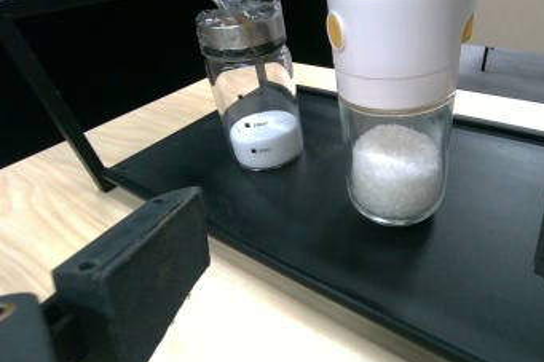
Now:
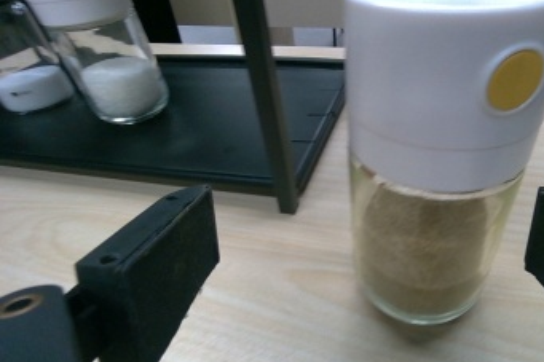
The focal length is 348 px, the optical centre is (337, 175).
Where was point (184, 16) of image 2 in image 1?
hidden
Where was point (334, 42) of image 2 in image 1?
[483, 60]
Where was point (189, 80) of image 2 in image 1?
hidden
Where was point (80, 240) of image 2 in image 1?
out of view
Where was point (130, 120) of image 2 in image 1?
[397, 224]
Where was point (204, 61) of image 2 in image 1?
[451, 122]
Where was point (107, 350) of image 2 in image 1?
on the gripper
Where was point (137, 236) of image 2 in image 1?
on the gripper
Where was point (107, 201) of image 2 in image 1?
out of view
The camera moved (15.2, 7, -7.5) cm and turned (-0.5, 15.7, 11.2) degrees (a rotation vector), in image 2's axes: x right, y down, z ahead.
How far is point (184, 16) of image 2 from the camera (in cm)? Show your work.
Same point in image 1: hidden, so can't triangulate
Depth: about 167.7 cm
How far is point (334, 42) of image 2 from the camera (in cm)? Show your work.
Same point in image 1: (483, 60)
Lens distortion: small
Without the rotation = (483, 60) rotated by (0.5, -15.7, -11.2) degrees = (358, 48)
Parallax in x = 358 - 334 = 24 px
Pixels from centre = 358 - 337 = 21 px
Depth = (focal length * move right - pixels from centre * move ahead) / parallax = (348 * 15.2 - 21 * (-7.5)) / 24 = (5289.6 - (-157.5)) / 24 = 5447.1 / 24 = 227.0 cm
